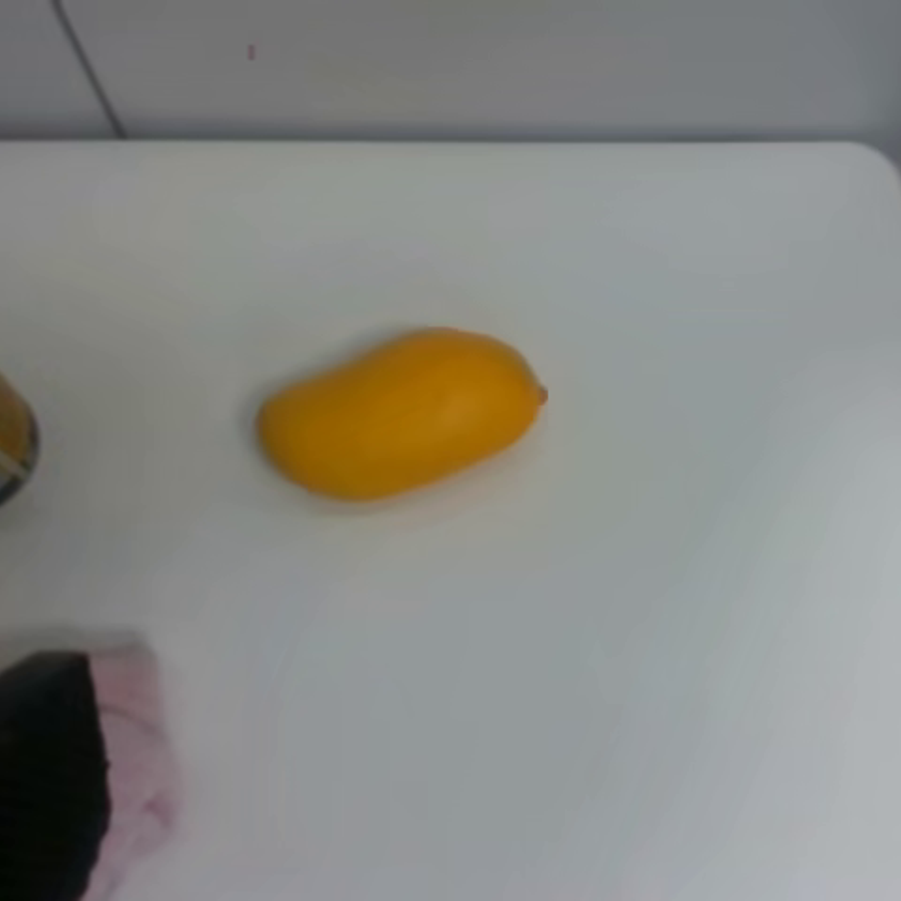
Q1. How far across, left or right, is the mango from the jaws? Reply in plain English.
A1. Estimate: 5.6cm left.

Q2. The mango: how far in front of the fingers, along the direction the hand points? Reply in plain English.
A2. It's 35.1cm.

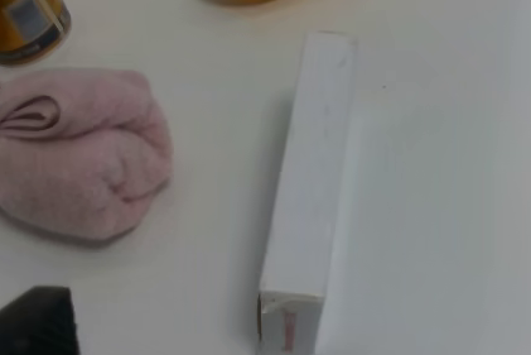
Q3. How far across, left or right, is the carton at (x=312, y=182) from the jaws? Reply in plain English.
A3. Estimate: 0.8cm left.

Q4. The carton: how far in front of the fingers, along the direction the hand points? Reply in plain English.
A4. It's 22.8cm.

